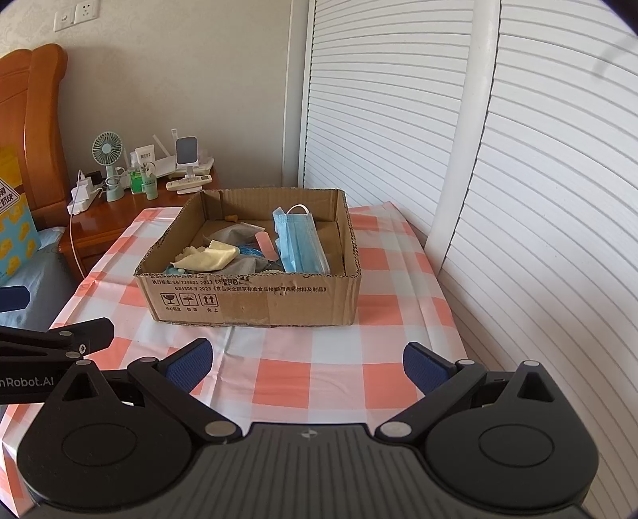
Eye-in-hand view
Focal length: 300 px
- front-most of the pink strip seen at <265, 244>, the box run white louvered doors seen at <538, 160>: box run white louvered doors
- point <111, 121> or the blue face mask seen at <299, 246> farther away: point <111, 121>
- the yellow cloth seen at <209, 258> depth (from camera) (millimeters): 357
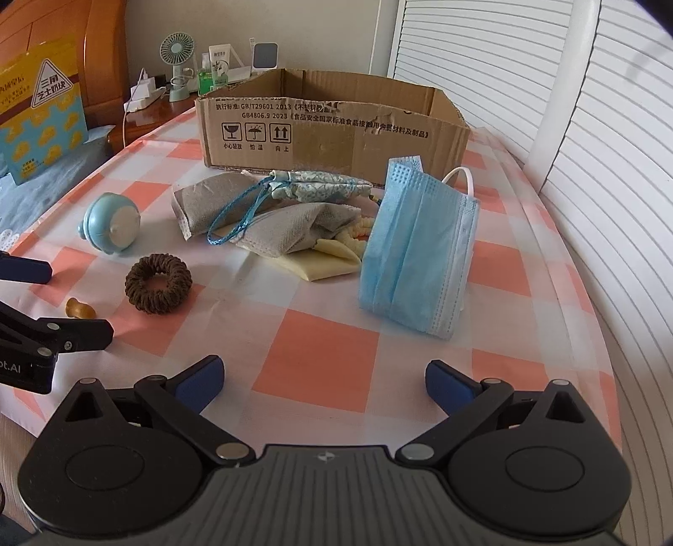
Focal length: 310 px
- front-most of the mask seen at <417, 256>, point <499, 229>: mask seen at <417, 256>
- the scrunchie seen at <158, 284> or point <454, 431> farther away: scrunchie seen at <158, 284>
- point <157, 265> depth (from camera) (millimeters): 181
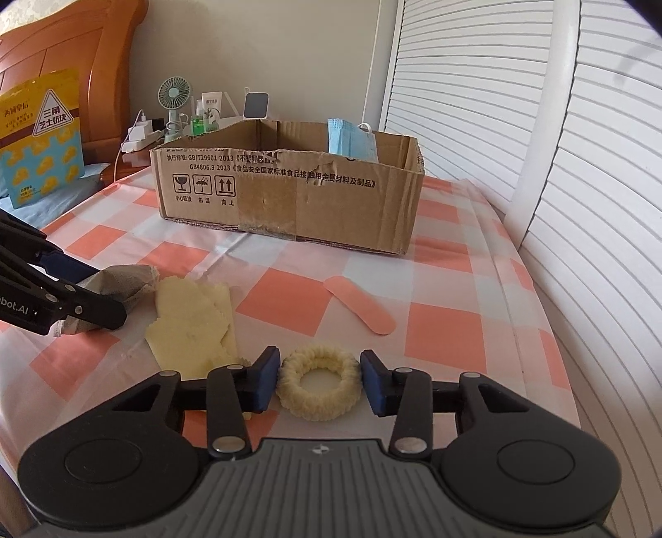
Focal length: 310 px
- front-most of point <458, 357>, the pink adhesive bandage seen at <358, 304>: point <458, 357>
- point <119, 133> or point <268, 68> farther away: point <268, 68>
- point <484, 390> depth (from camera) (millimeters): 80
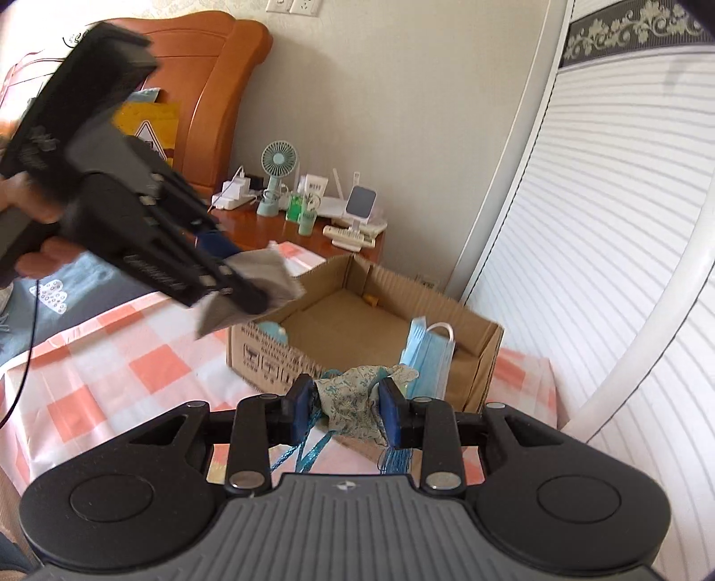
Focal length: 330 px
- front-most of point <164, 176>, the crumpled green patterned pouch seen at <358, 398>: crumpled green patterned pouch seen at <358, 398>
- point <312, 394> or the small fan seen at <279, 163> farther away: small fan seen at <279, 163>
- point <488, 240> depth (from camera) (millimeters): 1004
